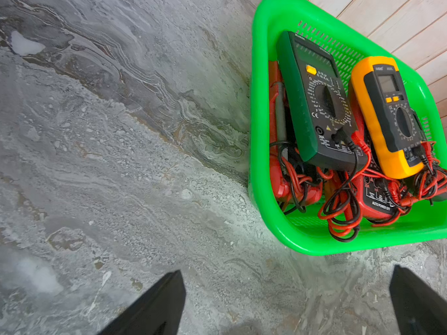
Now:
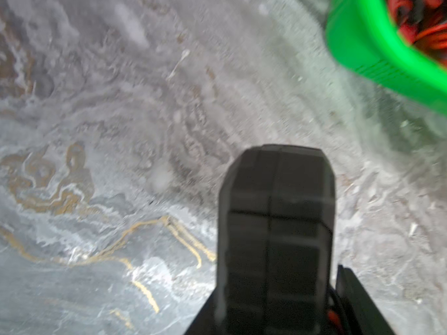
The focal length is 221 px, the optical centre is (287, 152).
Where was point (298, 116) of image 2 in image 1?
[236, 280]
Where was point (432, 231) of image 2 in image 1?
[381, 323]
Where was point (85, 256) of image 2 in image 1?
out of view
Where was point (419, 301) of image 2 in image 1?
out of view
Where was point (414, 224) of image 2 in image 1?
[364, 327]
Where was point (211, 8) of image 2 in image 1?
[131, 217]
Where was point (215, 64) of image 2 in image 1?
[142, 271]
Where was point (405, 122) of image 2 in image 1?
hidden
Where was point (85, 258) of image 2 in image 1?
out of view
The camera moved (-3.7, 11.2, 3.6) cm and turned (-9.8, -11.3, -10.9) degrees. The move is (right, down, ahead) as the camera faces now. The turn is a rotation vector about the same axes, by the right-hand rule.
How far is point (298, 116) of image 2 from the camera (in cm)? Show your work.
Same point in image 1: (236, 280)
Lens distortion: small, but non-square pixels can throw off triangulation
Estimated depth ~ 22.5 cm
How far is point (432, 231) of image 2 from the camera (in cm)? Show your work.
Same point in image 1: (381, 323)
Lens distortion: small, but non-square pixels can throw off triangulation
Estimated depth ~ 30.7 cm
